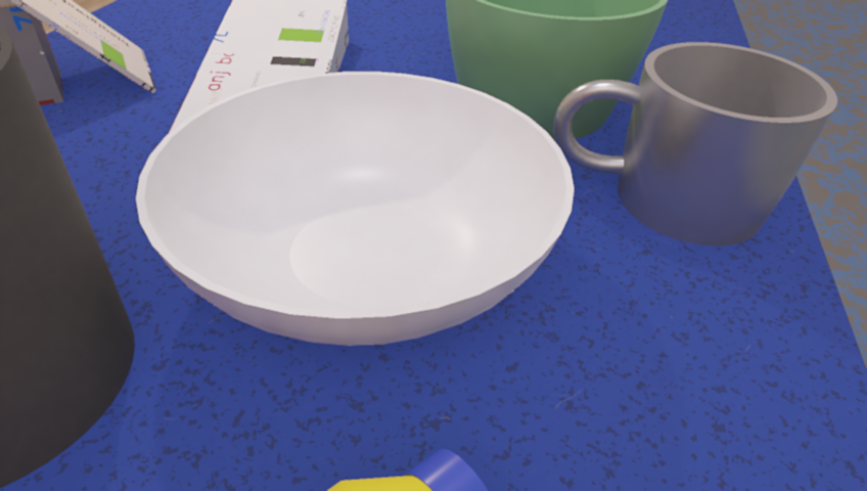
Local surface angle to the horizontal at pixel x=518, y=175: 57 deg
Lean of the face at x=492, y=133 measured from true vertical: 26 deg
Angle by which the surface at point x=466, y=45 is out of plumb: 10 deg
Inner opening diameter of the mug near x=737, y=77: 8.2 cm
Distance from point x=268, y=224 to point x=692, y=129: 21.4 cm
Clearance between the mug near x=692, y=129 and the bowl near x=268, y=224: 2.9 cm
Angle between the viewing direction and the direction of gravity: 49 deg
